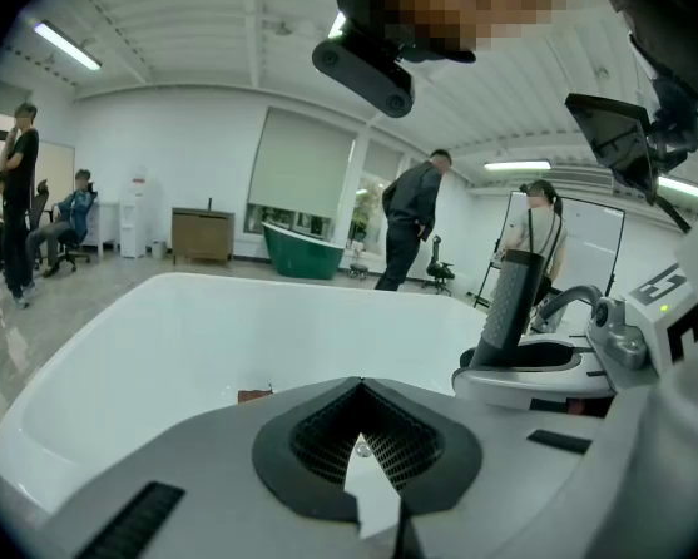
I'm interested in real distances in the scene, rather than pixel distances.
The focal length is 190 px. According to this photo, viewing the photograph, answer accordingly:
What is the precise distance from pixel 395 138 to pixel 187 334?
3940 millimetres

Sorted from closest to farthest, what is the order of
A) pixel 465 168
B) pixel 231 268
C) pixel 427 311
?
pixel 427 311
pixel 231 268
pixel 465 168

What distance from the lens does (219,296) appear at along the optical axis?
0.548 m

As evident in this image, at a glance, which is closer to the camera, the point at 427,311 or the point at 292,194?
the point at 427,311

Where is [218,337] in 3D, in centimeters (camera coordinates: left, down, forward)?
(42.6, 18.7, 53.3)

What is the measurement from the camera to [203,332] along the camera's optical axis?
50.7 cm

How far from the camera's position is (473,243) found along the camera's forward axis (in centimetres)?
409.3

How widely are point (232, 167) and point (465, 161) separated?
4223 mm

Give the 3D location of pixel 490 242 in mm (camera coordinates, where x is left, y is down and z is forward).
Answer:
(-3250, -878, 3669)

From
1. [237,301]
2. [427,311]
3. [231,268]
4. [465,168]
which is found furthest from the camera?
[465,168]

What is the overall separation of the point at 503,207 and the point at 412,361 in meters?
4.532

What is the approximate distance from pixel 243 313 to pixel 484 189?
16.248 feet

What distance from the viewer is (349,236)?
3.350 metres

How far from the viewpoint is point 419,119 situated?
2363 millimetres

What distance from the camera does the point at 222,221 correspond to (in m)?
2.037

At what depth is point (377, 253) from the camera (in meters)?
3.670

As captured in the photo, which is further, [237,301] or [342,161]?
[342,161]

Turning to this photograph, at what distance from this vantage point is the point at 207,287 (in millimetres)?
539

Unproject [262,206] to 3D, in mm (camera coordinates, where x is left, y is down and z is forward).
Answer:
(1356, -1151, 2724)

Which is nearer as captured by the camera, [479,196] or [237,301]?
[237,301]

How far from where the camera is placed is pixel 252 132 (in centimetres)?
221.9

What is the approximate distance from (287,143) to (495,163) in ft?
10.985

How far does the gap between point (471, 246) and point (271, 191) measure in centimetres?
451.0
